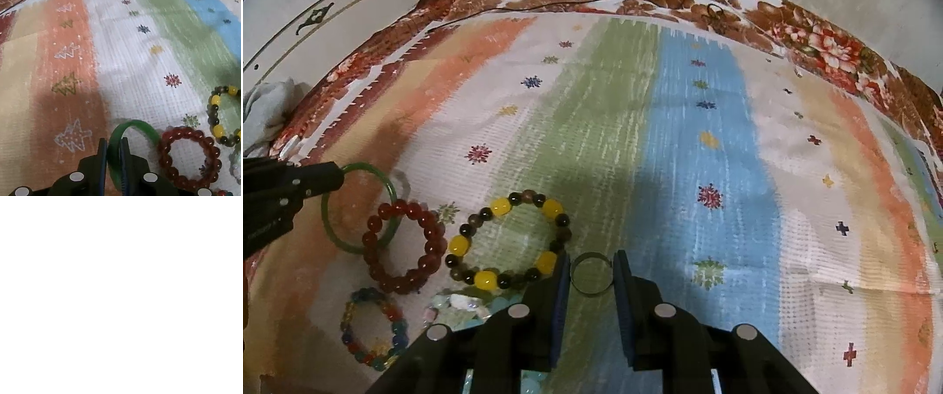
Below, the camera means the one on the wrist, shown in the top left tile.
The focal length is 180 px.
### Please tell me the depth of point (179, 65) as seen from the camera.
9.2in from the camera.

### What distance separates point (19, 91) from the camera?
Close to 8.6in.

### Which sits in front relative to the camera, point (148, 14) or point (113, 116)?
Point (113, 116) is closer to the camera.

### Relative to the camera, is point (139, 8) farther off than point (27, 90)?
yep

### Please report the distance between the lens and point (33, 85).
Around 8.8in.

